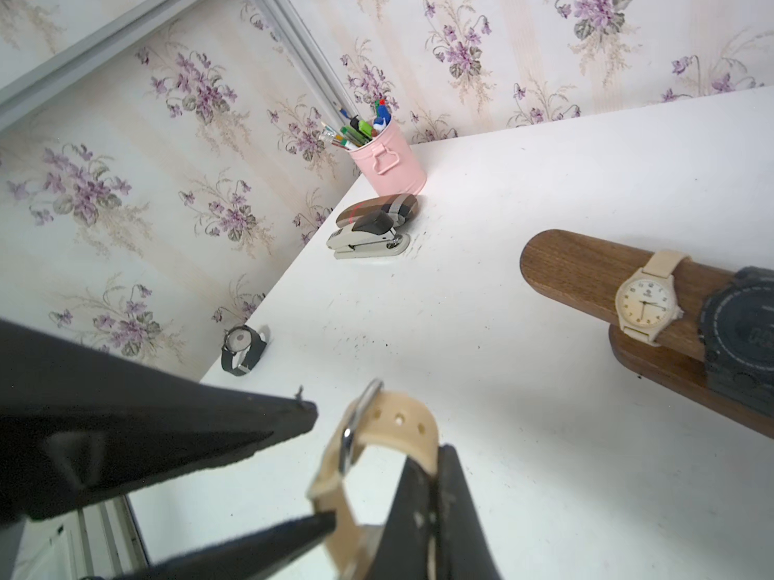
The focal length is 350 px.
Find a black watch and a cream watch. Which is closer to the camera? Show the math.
Black watch: at (241, 347), depth ≈ 52.5 cm
Cream watch: at (648, 302), depth ≈ 20.9 cm
Comparison: 20.9 < 52.5
Answer: cream watch
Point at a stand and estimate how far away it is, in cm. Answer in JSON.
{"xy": [569, 264], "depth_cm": 25.9}
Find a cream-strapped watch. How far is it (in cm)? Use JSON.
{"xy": [400, 420], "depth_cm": 8.7}
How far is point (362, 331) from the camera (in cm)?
45.4
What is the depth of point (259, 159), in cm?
68.0
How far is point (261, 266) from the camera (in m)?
0.702
